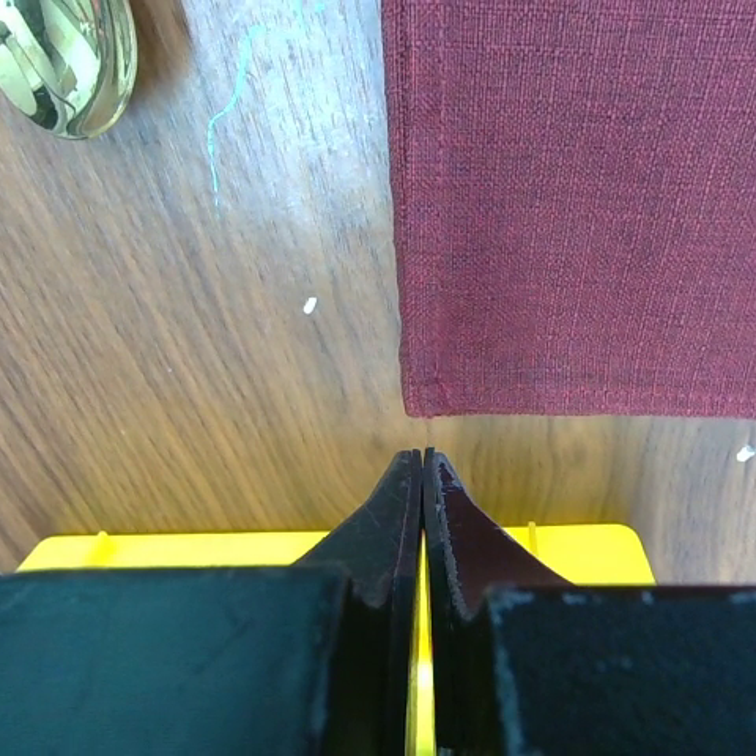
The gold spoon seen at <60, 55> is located 11 cm from the end effector's fingertips.
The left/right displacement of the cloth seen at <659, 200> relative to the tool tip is 6 cm right.
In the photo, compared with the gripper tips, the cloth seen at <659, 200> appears higher.
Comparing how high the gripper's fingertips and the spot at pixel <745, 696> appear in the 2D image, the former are higher.
